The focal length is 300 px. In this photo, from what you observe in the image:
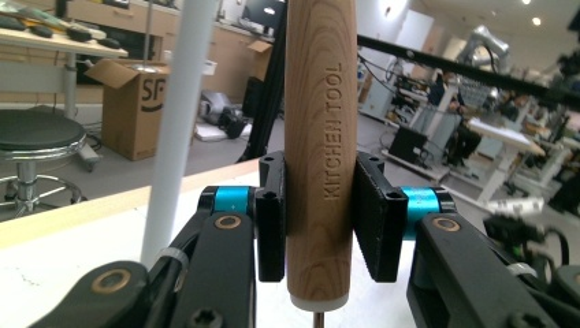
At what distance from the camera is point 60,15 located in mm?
1496

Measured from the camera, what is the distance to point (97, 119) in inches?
81.12

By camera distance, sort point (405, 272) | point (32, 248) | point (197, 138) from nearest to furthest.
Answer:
point (32, 248)
point (405, 272)
point (197, 138)

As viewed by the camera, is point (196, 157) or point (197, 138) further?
point (197, 138)

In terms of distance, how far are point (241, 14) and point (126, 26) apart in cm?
138.5

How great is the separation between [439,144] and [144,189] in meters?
3.315

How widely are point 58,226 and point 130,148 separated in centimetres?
145.3

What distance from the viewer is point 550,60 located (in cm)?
443.7

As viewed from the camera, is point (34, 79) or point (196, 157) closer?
point (34, 79)

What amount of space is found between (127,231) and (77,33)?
1.309 metres

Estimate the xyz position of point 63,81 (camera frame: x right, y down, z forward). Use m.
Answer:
(-1.202, -0.439, 1.561)

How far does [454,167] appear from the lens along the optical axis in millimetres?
3466

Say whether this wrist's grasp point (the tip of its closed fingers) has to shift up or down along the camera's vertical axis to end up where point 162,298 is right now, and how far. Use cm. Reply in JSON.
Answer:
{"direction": "down", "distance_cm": 1.8}

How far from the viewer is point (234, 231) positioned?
6.6 cm

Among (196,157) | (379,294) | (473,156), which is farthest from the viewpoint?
(473,156)

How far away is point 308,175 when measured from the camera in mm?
80

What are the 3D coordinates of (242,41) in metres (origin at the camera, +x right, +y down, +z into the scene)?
(-0.494, -1.276, 3.088)

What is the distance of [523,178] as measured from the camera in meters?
3.474

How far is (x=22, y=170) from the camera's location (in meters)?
1.013

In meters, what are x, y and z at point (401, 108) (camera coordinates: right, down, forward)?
(1.878, -0.936, 5.005)

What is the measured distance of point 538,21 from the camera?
4426mm

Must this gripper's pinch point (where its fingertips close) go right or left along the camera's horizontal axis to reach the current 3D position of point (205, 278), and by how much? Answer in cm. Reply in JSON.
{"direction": "left", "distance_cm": 2.5}

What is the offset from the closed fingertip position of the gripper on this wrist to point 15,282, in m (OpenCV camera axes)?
(-0.270, 0.105, 0.167)

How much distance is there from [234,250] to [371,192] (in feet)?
0.117

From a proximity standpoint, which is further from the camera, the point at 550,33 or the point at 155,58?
the point at 550,33

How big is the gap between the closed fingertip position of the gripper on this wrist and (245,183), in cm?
48.0
